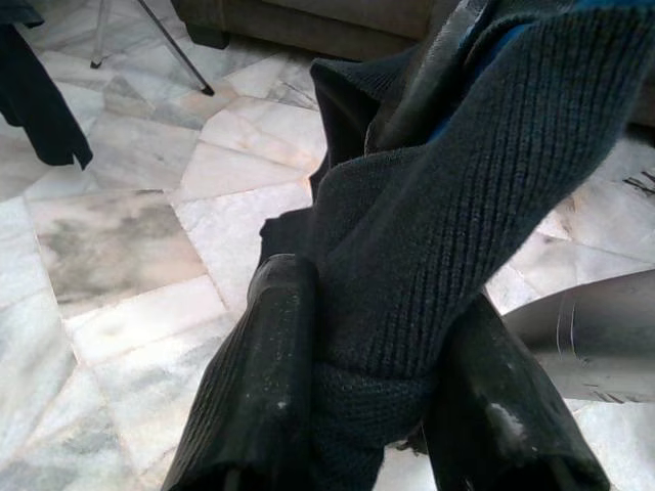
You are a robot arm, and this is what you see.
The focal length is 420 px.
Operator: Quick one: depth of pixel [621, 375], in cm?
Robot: 30.7 cm
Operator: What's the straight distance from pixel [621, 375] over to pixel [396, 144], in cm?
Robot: 31.8 cm
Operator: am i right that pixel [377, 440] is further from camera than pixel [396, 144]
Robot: nope
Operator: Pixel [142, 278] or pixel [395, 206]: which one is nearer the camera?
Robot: pixel [395, 206]
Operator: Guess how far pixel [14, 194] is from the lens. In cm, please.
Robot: 105.5 cm
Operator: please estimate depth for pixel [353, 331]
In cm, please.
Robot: 6.7 cm
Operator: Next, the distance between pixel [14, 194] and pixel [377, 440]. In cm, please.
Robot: 130.2 cm
